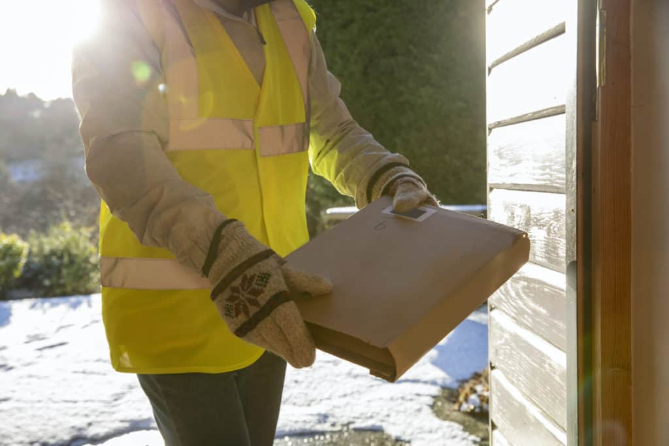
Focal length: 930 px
### Any idea how wide the cardboard package at <403, 281> is (m)? Round it. Number only.
0.2

### Let me know whether the reflective stripe on vest at <147, 274> exceeds 0.1m in width. Reply YES or NO.
NO.

### Quick one: is the knit glove at <261, 294> under 0.3m wide? Reply YES or NO.
YES.

### Next: the jacket sleeve at <345, 140> or the cardboard package at <403, 281>, which is closer to the camera?
cardboard package

